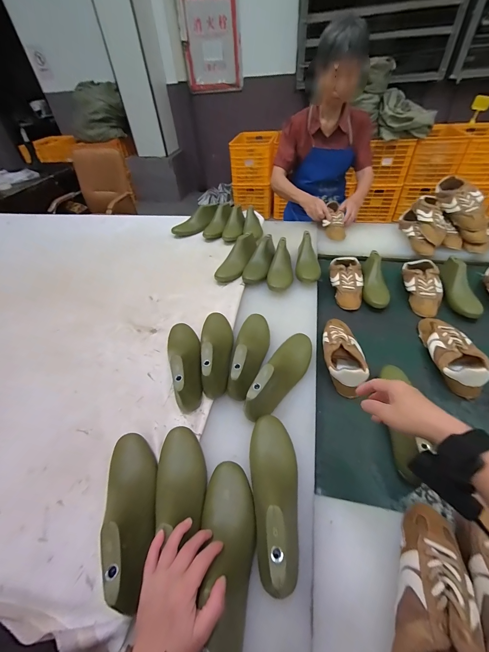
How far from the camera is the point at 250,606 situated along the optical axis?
1.201 ft

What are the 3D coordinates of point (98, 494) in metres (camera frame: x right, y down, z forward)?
(-0.254, 0.294, 0.469)

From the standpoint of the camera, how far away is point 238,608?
355 millimetres

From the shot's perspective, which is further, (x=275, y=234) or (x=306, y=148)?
(x=306, y=148)

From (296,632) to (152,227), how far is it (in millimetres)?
1361

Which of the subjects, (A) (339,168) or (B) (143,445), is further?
(A) (339,168)

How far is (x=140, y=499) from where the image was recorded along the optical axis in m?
0.42

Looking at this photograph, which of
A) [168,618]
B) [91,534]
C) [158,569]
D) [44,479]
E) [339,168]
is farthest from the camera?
[339,168]

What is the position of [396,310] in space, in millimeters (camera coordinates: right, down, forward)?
(478, -49, 847)

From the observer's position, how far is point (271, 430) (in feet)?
1.65

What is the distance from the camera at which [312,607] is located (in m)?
0.37

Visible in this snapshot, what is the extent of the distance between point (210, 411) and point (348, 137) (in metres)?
1.35

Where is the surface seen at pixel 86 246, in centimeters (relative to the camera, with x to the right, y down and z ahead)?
(-78.3, -39.3, 133.8)

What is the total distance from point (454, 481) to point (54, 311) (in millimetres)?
1359

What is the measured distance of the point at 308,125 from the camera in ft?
4.02

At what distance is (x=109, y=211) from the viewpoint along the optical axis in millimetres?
1935

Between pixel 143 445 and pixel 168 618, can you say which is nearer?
pixel 168 618

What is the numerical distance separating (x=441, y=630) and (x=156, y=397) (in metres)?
0.56

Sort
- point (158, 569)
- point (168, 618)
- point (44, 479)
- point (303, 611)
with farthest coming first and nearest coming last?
1. point (44, 479)
2. point (303, 611)
3. point (158, 569)
4. point (168, 618)

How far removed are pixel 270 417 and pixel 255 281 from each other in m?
0.49

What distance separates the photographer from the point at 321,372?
0.69 m

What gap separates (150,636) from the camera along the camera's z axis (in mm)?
286

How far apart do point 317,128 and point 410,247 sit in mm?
711
